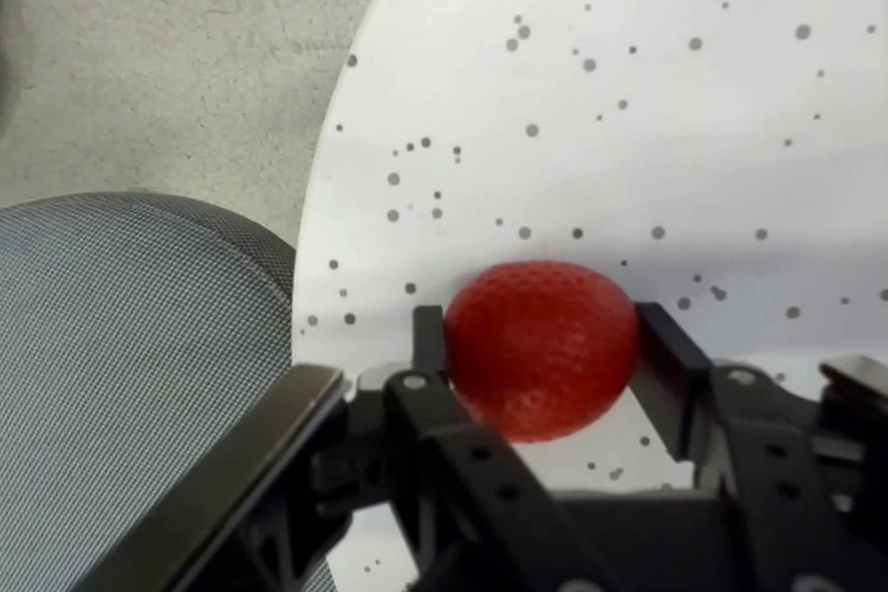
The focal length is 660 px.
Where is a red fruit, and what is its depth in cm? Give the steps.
Position in the image: (539, 318)
Edges: (534, 261), (553, 438)
Size in the image = sqrt((553 - 534)^2 + (438 - 261)^2) = 178 px
Actual size: about 4.1 cm
Distance = focal length * actual size / size in the image = 660 * 4.1 / 178 = 15.2 cm
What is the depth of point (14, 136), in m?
0.796
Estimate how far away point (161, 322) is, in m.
0.295
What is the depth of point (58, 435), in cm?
31.3
